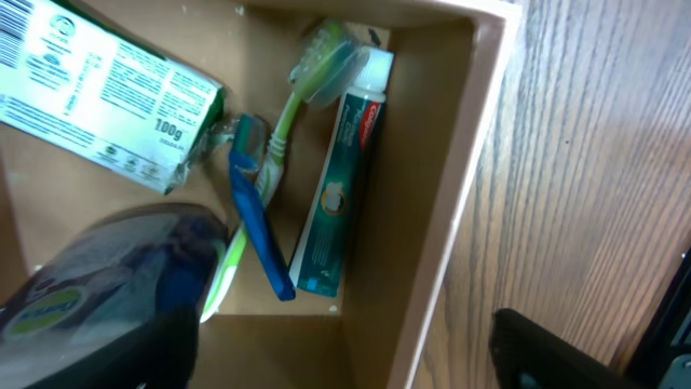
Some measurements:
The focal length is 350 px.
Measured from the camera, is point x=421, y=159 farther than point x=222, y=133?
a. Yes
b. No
b
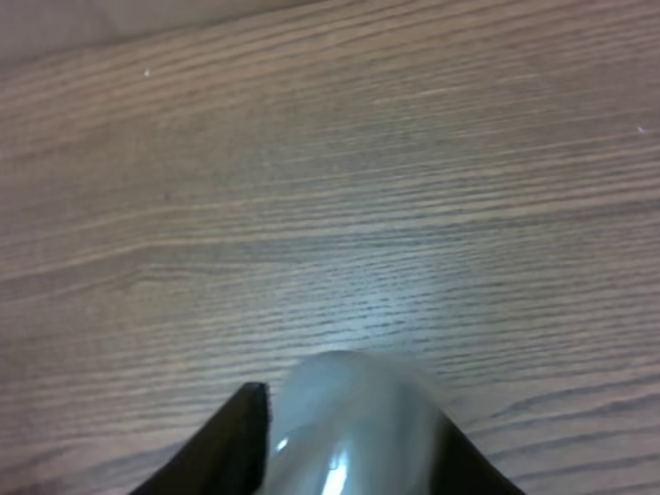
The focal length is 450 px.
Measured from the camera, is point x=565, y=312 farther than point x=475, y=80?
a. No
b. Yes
a
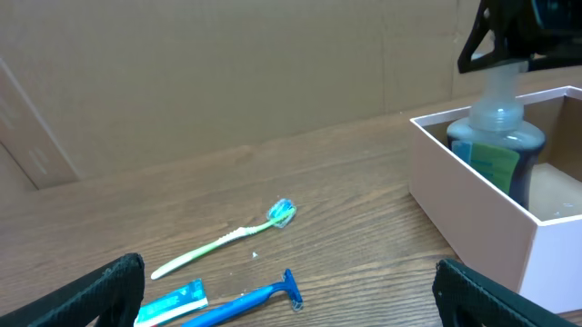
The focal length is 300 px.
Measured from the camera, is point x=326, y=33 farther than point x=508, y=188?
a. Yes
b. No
a
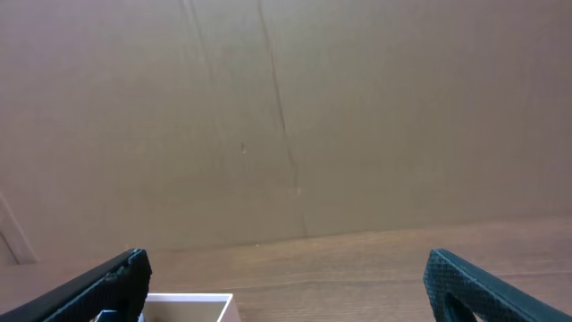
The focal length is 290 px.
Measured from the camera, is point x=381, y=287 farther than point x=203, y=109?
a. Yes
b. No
b
